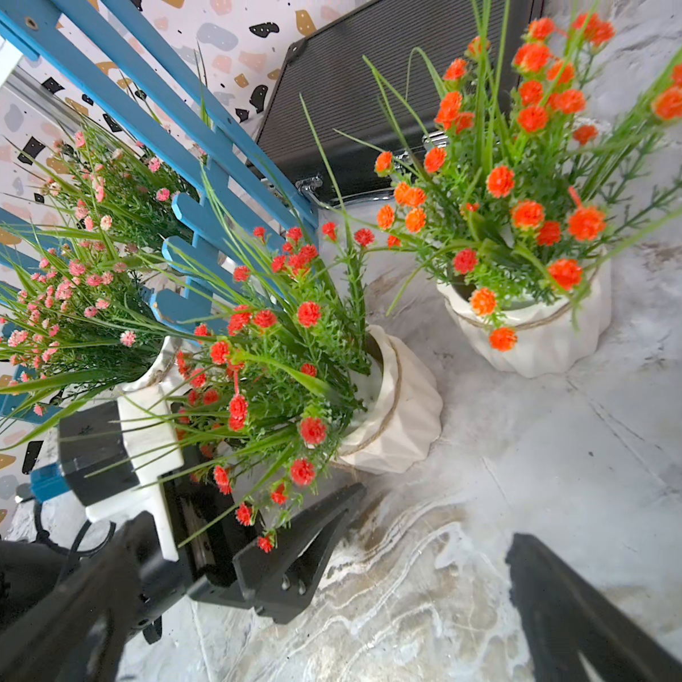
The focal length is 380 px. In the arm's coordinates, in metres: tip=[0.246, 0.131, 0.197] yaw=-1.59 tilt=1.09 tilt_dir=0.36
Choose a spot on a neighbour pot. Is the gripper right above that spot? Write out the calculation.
Neighbour pot: pixel (554, 344)
Where the gripper would land: (504, 563)
Offset right in the picture ≈ 0.057 m
Offset up in the picture ≈ 0.100 m
Picture right, in the arm's axes = (cos(yaw), sin(yaw)) = (cos(-1.59), sin(-1.59)) = (-0.019, -1.000)
Picture up, in the arm's axes = (-sin(yaw), cos(yaw)) = (1.000, -0.019)
Move = offset right × picture right + offset up × picture up = 0.057 × (-0.019, -1.000) + 0.100 × (1.000, -0.019) = (0.099, -0.059) m
Target = tip + move = (0.246, 0.131) + (0.099, -0.059) = (0.345, 0.072) m
Length of the move = √(0.099² + (-0.059)²) = 0.115 m
Lined up (within 0.02 m)? 0.115 ≥ 0.02, so no
